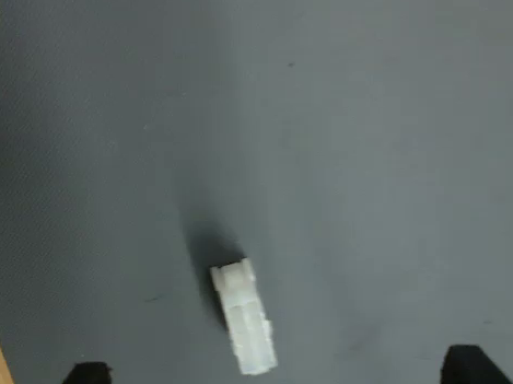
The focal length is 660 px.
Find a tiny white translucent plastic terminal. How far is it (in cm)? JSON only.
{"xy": [248, 324], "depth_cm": 18.6}
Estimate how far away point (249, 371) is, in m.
0.19
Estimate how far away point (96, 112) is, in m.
0.18
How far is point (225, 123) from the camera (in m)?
0.18
